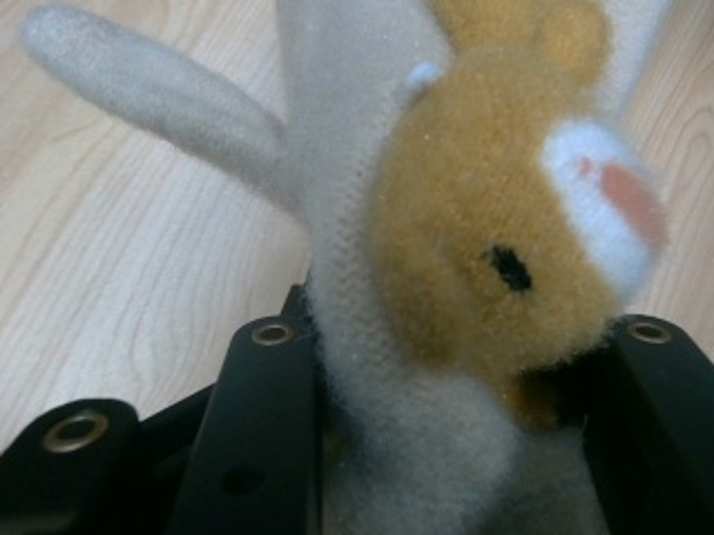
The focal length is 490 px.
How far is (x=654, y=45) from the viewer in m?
0.212

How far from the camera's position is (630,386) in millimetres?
62

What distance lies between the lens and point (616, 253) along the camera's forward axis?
6.5cm

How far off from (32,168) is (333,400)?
18.3cm

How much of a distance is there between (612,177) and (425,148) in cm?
2.7

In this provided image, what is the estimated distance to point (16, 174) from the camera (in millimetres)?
198

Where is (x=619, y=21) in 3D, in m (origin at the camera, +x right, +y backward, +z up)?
(0.053, -0.093, 0.050)

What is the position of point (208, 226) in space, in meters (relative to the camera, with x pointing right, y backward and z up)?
(-0.057, -0.194, 0.016)

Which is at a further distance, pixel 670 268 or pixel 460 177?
pixel 670 268

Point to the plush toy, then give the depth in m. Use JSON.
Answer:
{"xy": [487, 268], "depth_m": 0.065}

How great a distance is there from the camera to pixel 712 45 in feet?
0.704

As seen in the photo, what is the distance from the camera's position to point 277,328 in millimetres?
78

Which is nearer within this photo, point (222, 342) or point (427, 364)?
point (427, 364)

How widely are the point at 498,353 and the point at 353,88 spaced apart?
1.93 inches

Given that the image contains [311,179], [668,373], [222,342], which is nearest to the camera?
[668,373]

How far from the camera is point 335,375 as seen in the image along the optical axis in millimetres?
74

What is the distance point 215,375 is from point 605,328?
0.483 ft

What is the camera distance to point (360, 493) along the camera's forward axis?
7.5cm
